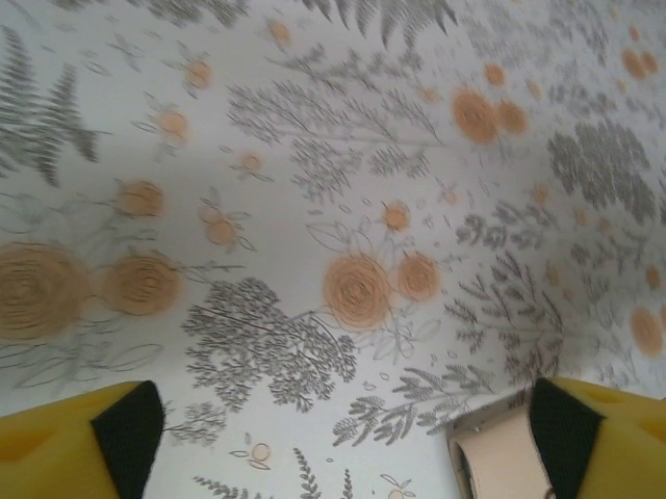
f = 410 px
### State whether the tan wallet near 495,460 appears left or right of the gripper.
Right.

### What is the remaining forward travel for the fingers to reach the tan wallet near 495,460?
7.2 cm.

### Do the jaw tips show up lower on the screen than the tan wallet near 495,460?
No.

